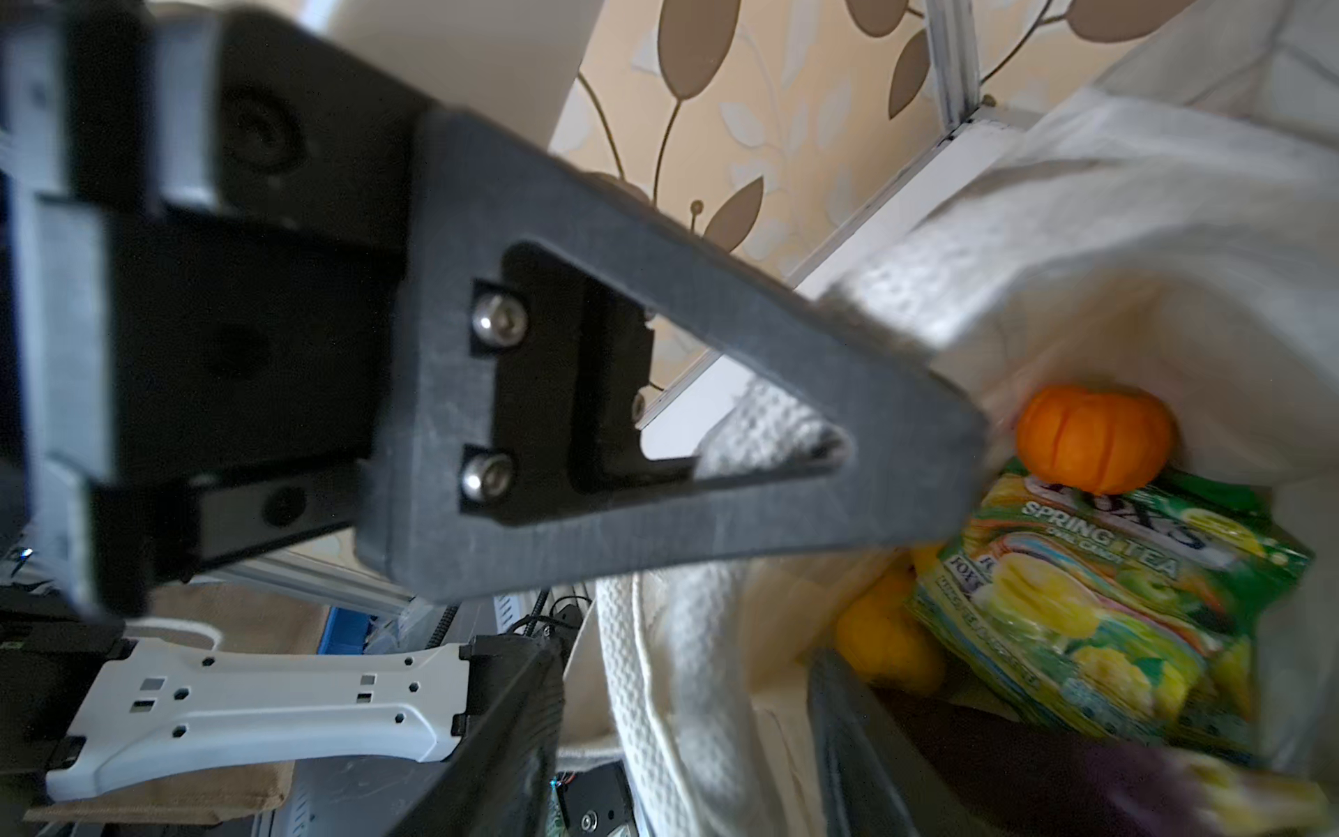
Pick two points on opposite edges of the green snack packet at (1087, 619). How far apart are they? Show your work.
Actual size ~ 15.6 cm
Endpoints: (1017, 708), (1188, 492)
Size in pixels = sqrt((1188 - 1017)**2 + (708 - 492)**2) = 275 px
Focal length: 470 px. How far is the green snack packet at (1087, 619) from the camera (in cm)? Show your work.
Depth = focal length * actual size / size in pixels = 470 * 15.6 / 275 = 26.7 cm
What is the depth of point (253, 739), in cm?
28.9
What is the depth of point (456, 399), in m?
0.068
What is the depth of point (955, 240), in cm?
6.2
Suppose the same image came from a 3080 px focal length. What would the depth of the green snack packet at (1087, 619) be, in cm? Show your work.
Depth = focal length * actual size / size in pixels = 3080 * 15.6 / 275 = 174.7 cm
